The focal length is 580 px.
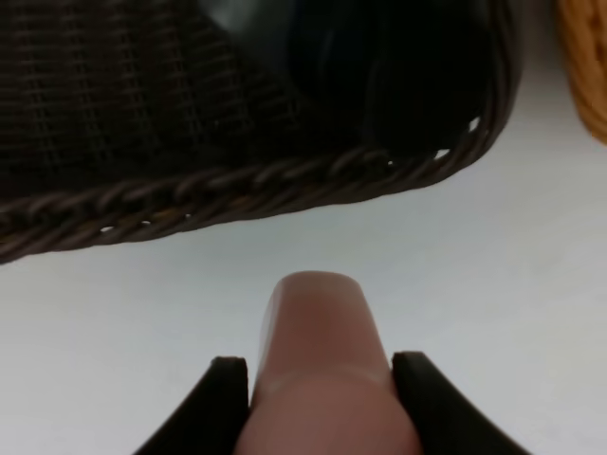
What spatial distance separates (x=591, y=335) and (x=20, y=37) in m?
0.27

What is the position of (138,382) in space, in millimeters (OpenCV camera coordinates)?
(-71, 70, 254)

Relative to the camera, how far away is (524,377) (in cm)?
25.2

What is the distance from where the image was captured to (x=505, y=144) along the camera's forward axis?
248 mm

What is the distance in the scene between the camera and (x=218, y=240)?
0.824 ft

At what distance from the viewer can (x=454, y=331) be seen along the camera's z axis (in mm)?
252

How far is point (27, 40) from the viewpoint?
0.24 m

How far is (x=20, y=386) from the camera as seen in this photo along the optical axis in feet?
0.83

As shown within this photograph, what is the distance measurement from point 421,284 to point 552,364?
2.59 inches

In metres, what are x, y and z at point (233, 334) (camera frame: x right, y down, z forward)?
(-0.030, 0.049, 0.253)

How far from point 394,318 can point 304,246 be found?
0.163ft

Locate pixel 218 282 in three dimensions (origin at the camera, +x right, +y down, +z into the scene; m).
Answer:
(-0.036, 0.026, 0.252)

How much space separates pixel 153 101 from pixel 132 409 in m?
0.13

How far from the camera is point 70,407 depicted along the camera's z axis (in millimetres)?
254

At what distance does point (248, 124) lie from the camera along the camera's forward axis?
0.25 metres

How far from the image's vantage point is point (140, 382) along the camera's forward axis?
25.4 cm

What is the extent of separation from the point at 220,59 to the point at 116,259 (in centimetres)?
9.7
